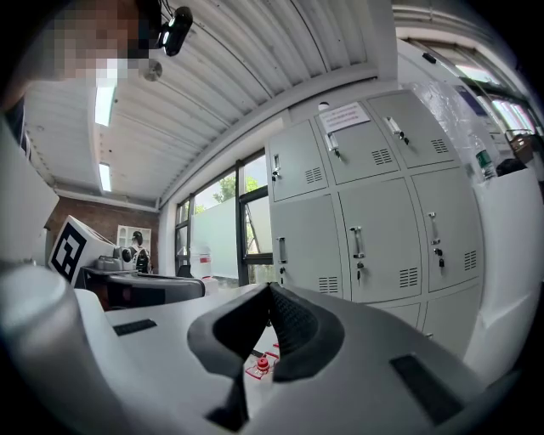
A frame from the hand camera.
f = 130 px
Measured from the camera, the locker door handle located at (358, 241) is 40 centimetres away.
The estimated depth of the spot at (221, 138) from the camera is 165 centimetres.
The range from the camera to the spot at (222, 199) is 211 centimetres.
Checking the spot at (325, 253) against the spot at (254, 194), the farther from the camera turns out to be the spot at (254, 194).
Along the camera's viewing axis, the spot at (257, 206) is 169 centimetres out.
